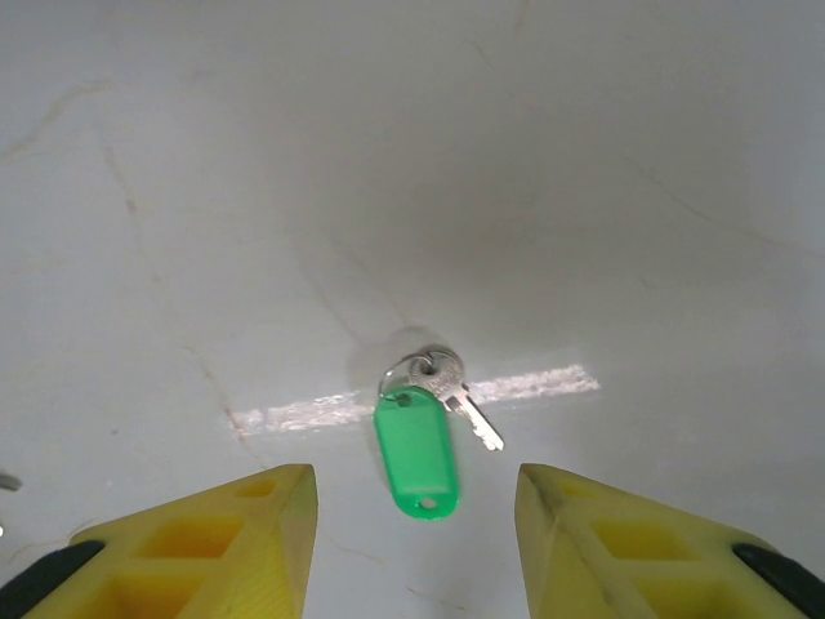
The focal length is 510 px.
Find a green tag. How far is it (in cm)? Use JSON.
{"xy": [410, 418], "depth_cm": 15.4}
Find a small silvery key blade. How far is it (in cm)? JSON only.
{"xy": [442, 377], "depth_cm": 15.3}
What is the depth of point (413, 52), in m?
0.131
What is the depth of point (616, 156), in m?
0.131
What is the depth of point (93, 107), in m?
0.147
